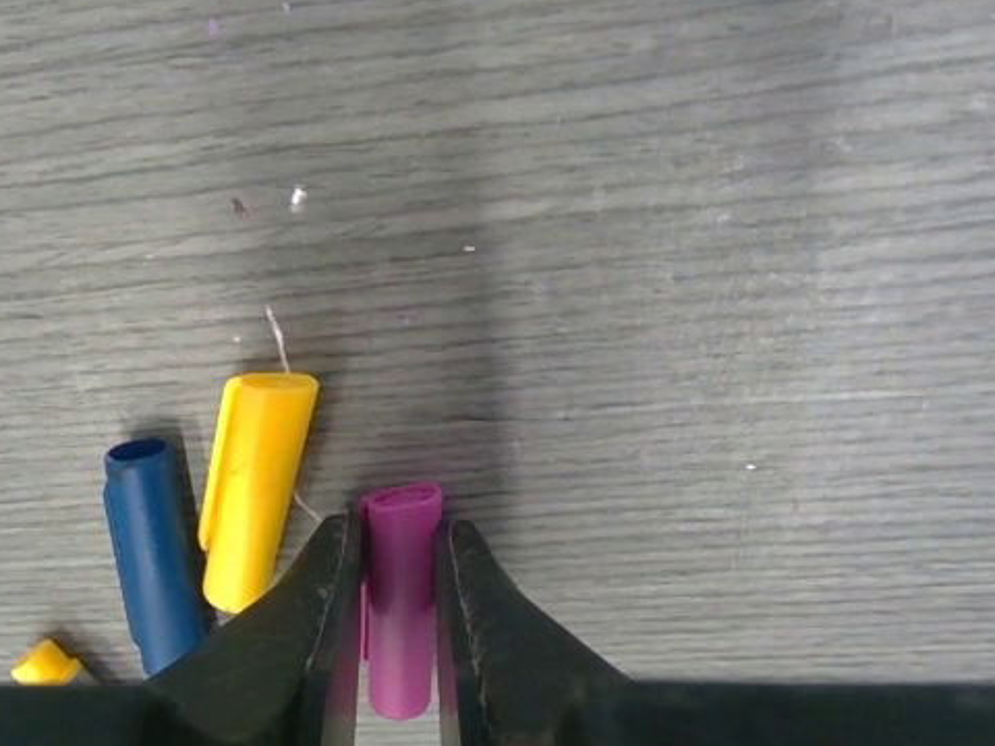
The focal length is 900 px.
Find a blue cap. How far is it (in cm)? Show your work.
Position in the image: (141, 494)
Endpoints: (117, 562), (190, 548)
Span in the image = √((190 - 117)² + (562 - 548)²) = 74 px
Physical span ≈ 1.2 cm
Distance from the camera = focal length · physical span / span in the image = 900 · 1.2 / 74 = 14.6 cm
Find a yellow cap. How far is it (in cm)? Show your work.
Position in the image: (268, 398)
Endpoints: (207, 479), (292, 499)
Span in the image = √((292 - 207)² + (499 - 479)²) = 87 px
Physical span ≈ 1.4 cm
Distance from the camera = focal length · physical span / span in the image = 900 · 1.4 / 87 = 14.5 cm
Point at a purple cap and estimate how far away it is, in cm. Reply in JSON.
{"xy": [403, 508], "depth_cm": 13.8}
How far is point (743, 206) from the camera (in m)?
0.127
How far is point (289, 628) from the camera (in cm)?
9.4
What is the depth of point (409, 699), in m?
0.151
